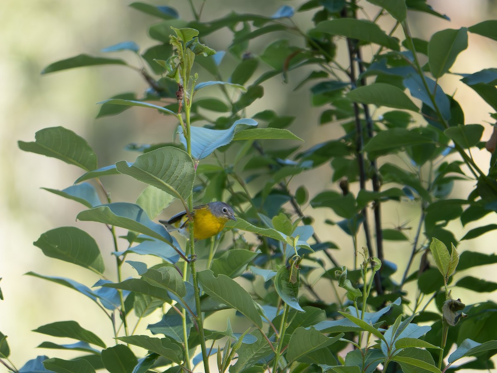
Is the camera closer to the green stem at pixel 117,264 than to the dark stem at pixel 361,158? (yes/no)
yes
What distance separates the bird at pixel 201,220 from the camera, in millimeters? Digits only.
995
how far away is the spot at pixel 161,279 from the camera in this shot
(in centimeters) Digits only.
82
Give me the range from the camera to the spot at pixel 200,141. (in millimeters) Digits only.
882
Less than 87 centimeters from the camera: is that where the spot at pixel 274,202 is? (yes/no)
no
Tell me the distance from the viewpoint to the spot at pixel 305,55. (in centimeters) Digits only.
141
